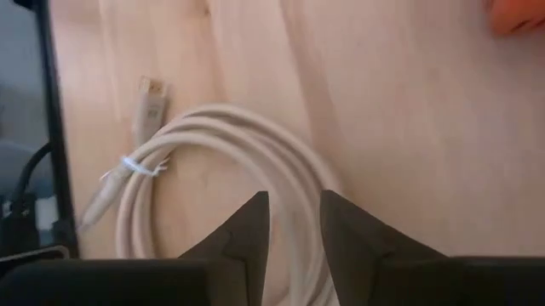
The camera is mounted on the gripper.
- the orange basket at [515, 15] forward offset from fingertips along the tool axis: 0.024 m
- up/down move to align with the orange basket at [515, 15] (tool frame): up: 0.069 m
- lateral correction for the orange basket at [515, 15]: right
